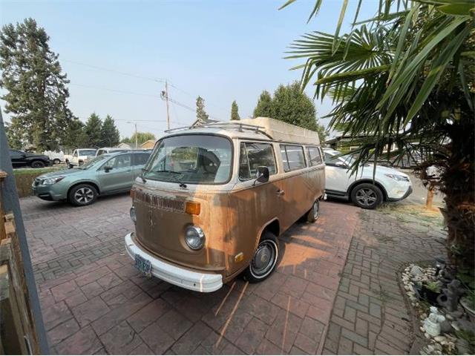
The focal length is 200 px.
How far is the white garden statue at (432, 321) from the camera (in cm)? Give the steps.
Edge pixels: (437, 309), (425, 334)
Real size ≈ 29.0 cm
Size in the image = √((437 - 425)² + (334 - 309)²) = 28 px
Distance from the camera = focal length · real size / size in the image = 200 · 29.0 / 28 = 207.1 cm
